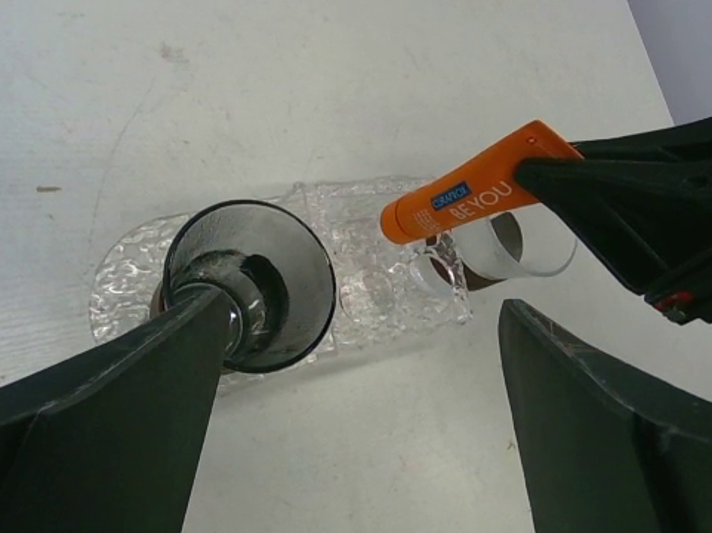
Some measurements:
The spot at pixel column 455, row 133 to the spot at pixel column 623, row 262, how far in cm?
Just about 28.6 centimeters.
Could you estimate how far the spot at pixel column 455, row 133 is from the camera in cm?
Maybe 51.9 centimeters.
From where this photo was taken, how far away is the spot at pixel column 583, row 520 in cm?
Estimated at 8.6 centimeters.
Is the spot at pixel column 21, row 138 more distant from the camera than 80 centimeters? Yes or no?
no
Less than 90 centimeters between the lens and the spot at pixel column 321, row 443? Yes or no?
yes
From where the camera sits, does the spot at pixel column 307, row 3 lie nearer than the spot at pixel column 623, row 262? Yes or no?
no
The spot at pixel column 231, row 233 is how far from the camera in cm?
Roughly 29.7 centimeters from the viewpoint.
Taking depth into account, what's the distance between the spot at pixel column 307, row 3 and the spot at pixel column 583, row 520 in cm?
47.1 centimeters
